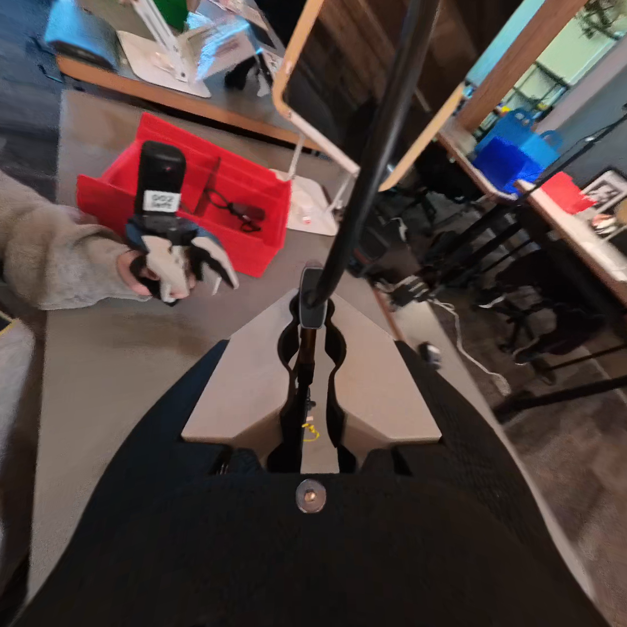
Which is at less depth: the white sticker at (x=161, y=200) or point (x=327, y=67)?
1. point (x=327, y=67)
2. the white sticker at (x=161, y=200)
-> 2. the white sticker at (x=161, y=200)
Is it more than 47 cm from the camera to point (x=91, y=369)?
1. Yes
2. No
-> 2. No
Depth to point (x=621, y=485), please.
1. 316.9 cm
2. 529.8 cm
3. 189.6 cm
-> 3. 189.6 cm
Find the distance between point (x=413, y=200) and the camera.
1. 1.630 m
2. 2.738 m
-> 2. 2.738 m
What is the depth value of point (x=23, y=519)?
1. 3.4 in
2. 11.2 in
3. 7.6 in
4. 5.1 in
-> 2. 11.2 in
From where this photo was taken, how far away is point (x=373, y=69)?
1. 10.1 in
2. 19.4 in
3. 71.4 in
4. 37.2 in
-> 2. 19.4 in
